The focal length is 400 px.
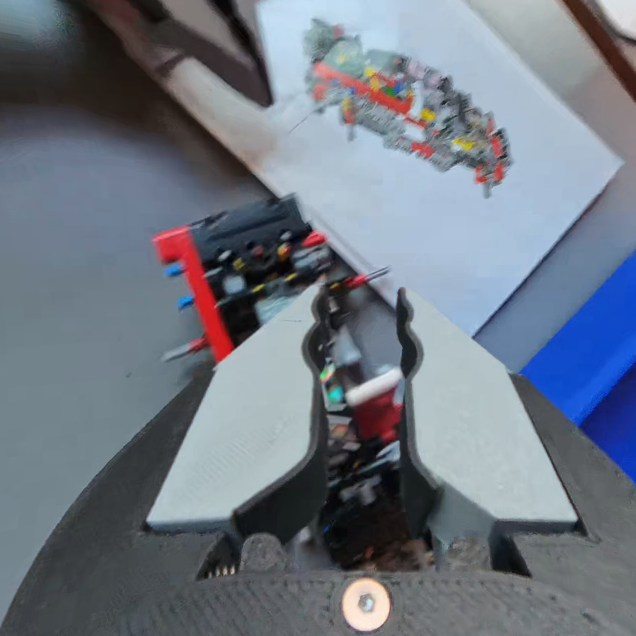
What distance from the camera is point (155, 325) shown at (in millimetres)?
242

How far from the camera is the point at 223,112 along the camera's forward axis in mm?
255

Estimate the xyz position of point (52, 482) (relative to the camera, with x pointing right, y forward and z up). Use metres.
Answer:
(-0.139, 0.230, -0.089)

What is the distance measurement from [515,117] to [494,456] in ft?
0.914

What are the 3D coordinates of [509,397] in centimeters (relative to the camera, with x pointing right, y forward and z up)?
(4.3, 8.3, -1.8)

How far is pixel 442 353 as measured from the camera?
3.86 inches

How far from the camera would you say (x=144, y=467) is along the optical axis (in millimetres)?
75

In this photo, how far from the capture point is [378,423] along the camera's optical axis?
19.6 centimetres

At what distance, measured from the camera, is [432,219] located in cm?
25.6

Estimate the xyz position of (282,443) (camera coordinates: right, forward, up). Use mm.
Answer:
(-6, 77, -24)

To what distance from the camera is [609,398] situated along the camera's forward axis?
0.819ft

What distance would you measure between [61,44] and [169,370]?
199mm

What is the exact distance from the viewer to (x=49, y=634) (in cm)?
5.3

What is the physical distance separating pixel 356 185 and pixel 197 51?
10.6cm

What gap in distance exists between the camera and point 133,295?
24.3 cm

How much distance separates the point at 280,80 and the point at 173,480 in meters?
0.257
